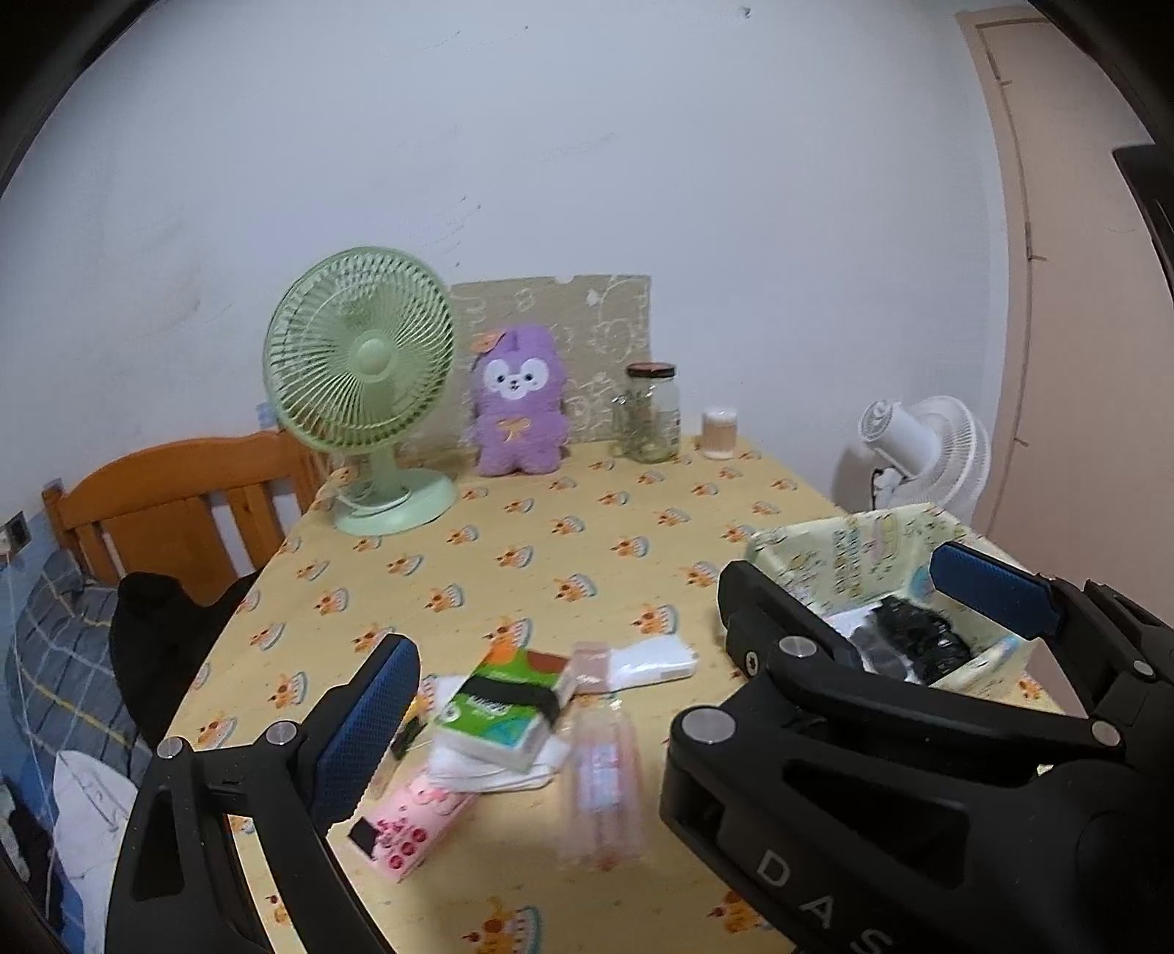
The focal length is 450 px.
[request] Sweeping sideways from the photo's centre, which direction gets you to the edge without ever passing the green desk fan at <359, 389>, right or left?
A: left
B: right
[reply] B: right
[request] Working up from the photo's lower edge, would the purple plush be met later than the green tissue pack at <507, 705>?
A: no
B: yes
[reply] B: yes
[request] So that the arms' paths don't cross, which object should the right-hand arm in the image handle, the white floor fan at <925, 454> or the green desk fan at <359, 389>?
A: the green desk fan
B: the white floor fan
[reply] B: the white floor fan
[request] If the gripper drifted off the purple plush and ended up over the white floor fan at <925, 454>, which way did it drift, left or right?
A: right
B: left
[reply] A: right
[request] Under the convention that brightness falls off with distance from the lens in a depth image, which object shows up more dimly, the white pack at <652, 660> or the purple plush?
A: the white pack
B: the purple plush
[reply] B: the purple plush
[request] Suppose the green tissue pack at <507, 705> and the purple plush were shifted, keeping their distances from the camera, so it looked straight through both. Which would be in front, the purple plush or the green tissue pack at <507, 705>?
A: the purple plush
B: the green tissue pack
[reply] B: the green tissue pack
